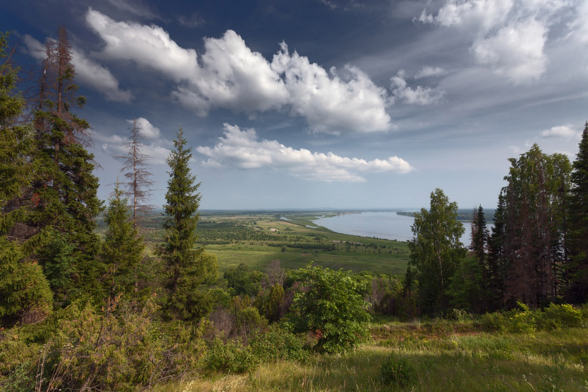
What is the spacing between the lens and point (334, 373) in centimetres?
572

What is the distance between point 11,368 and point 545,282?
31614 mm

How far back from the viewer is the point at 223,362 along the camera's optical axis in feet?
23.8

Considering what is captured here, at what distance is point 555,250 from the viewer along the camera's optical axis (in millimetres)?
19766

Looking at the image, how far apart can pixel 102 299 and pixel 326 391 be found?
13.9 m

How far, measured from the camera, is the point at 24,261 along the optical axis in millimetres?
9898

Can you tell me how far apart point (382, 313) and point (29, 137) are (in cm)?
4127

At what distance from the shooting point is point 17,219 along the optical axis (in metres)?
8.91

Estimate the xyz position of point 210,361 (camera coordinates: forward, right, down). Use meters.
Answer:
(7.47, -2.83, 5.61)

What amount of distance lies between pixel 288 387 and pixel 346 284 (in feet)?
18.2

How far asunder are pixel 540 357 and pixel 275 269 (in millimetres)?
64081

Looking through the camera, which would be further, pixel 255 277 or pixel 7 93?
pixel 255 277

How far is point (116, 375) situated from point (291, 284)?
5891cm

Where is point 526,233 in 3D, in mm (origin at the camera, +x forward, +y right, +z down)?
(18484, 19503, 3135)

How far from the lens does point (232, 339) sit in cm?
833

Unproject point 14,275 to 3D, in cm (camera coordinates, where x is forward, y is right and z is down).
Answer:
(845, -1069, 303)

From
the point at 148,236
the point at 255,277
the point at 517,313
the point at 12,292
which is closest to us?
the point at 12,292

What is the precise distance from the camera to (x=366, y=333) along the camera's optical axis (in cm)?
927

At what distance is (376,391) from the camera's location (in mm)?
4320

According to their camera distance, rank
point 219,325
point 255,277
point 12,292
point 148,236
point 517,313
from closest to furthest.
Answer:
point 12,292 → point 517,313 → point 148,236 → point 219,325 → point 255,277

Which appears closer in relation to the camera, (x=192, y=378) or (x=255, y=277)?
(x=192, y=378)

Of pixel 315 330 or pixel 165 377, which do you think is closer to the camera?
pixel 165 377

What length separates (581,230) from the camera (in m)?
16.2
